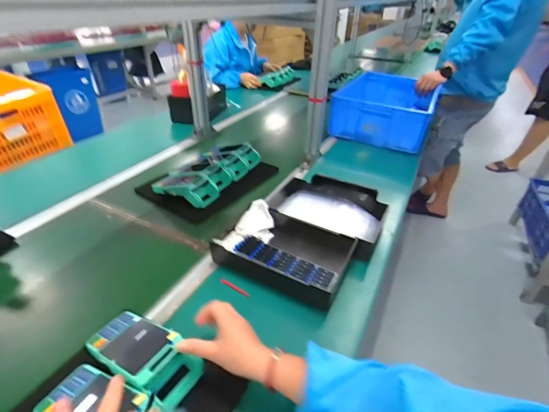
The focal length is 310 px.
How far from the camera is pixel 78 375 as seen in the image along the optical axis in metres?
0.419

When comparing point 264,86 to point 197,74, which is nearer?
point 197,74

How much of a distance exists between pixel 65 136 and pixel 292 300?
1572 mm

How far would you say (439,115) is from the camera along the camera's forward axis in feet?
5.095

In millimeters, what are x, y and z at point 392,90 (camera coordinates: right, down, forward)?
(539, -527, 1429)

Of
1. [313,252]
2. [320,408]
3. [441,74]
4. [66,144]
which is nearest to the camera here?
[320,408]

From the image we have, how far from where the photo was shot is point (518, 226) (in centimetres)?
189.2

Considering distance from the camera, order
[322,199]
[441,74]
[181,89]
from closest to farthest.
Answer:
1. [322,199]
2. [181,89]
3. [441,74]

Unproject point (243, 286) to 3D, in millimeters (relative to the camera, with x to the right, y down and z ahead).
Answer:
(-57, 148, 574)

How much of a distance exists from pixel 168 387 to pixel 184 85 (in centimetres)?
104.0

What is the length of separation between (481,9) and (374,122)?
2.161ft

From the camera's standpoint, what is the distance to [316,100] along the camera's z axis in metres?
0.893

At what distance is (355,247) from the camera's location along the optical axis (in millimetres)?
634

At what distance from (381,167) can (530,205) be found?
1026mm

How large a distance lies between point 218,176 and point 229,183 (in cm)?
4.0

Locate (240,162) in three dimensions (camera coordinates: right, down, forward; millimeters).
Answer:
(-100, -125, 910)

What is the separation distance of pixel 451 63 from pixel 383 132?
19.56 inches

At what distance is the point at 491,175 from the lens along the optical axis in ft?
7.608

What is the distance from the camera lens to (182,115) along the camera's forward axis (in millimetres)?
1210

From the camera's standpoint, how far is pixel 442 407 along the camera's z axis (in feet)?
0.916

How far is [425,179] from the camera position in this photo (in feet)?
5.961

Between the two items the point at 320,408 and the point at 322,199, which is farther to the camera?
the point at 322,199

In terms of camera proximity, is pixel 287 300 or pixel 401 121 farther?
pixel 401 121
